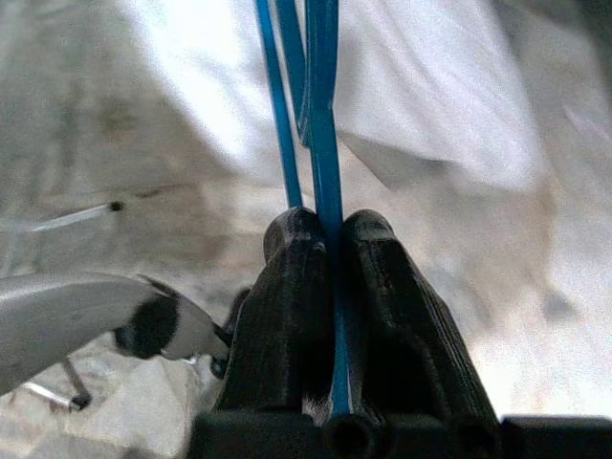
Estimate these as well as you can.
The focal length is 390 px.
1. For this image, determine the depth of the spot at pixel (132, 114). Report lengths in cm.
101.2 cm.
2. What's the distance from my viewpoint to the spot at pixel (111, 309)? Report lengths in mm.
393 mm.
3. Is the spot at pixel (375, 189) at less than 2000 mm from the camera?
Yep.
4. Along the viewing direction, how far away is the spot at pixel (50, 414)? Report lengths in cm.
88.0 cm.
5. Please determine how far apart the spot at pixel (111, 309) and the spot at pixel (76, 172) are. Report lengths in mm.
803 mm.
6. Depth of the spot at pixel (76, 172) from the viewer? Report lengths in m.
1.039 m.
